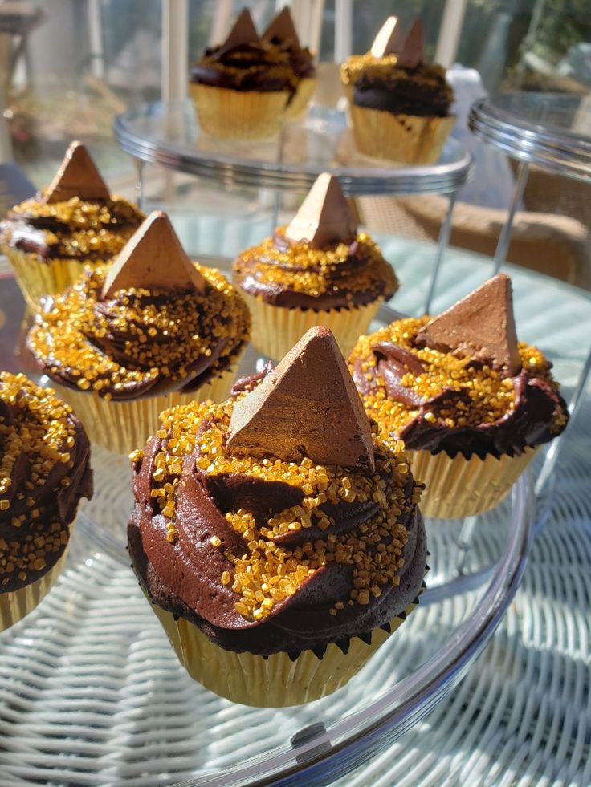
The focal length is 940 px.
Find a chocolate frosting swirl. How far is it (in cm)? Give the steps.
Pixel: (265, 500)
Edge pixels: (130, 526), (419, 589)
Size in pixels = √((419 - 130)² + (589 - 526)²) = 296 px
True size ≈ 7.6 cm
Depth = focal length × true size / size in pixels = 940 × 7.6 / 296 = 24.1 cm
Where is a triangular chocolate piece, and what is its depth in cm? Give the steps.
Pixel: (304, 409)
Edge pixels: (227, 441), (356, 390)
Size in pixels = √((356 - 227)² + (441 - 390)²) = 139 px
True size ≈ 3.5 cm
Depth = focal length × true size / size in pixels = 940 × 3.5 / 139 = 23.7 cm
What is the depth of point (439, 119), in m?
0.440
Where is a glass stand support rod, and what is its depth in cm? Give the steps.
Pixel: (439, 253)
Edge pixels: (425, 314), (454, 192)
Size in pixels = √((454 - 425)² + (314 - 192)²) = 125 px
True size ≈ 6.2 cm
Depth = focal length × true size / size in pixels = 940 × 6.2 / 125 = 46.6 cm
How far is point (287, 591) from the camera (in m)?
0.229
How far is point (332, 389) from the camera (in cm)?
23.3
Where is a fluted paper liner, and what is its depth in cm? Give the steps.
Pixel: (267, 671)
Edge pixels: (178, 659), (356, 671)
Size in pixels = √((356 - 178)² + (671 - 659)²) = 178 px
True size ≈ 4.9 cm
Depth = focal length × true size / size in pixels = 940 × 4.9 / 178 = 25.9 cm
